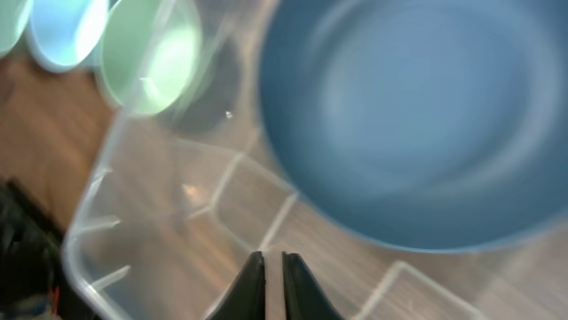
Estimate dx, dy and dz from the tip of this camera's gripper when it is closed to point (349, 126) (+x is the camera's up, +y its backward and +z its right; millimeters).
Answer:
(61, -139, 55)

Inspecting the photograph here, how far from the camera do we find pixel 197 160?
0.30 m

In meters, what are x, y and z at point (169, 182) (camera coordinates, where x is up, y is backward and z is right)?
(-0.026, -0.312, -0.121)

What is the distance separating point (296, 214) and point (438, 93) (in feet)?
0.50

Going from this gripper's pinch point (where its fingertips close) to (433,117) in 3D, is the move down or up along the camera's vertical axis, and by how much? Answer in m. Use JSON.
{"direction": "up", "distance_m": 0.065}

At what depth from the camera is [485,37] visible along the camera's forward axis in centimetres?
19.9

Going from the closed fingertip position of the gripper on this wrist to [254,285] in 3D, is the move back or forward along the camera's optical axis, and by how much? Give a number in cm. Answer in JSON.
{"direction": "back", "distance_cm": 2.7}

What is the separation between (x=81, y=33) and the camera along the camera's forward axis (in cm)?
34.6

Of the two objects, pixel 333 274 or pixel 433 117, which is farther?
pixel 333 274

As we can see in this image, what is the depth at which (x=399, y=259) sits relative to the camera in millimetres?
236

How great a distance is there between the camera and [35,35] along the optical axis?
1.063ft

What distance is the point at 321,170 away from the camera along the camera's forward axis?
228 millimetres

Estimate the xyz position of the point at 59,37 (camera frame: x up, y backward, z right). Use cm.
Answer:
(14.5, -34.1, -26.6)

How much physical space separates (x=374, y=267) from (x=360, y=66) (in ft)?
0.55

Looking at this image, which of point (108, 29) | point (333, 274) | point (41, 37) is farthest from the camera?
point (41, 37)

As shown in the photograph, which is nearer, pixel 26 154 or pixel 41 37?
pixel 41 37

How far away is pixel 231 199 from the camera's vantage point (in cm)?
28.7

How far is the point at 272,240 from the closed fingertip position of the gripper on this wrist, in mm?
184

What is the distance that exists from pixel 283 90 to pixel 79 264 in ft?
1.09

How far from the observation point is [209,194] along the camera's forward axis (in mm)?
295

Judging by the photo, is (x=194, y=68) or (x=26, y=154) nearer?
(x=194, y=68)

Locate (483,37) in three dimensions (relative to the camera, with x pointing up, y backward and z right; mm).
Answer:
(84, -199, 141)

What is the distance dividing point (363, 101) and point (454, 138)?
0.233 feet

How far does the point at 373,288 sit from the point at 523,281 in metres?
0.11

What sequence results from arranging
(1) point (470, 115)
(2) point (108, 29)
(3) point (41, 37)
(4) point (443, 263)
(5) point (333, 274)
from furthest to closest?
1. (3) point (41, 37)
2. (2) point (108, 29)
3. (5) point (333, 274)
4. (4) point (443, 263)
5. (1) point (470, 115)

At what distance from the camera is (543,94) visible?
186 mm

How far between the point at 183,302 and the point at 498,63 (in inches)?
14.09
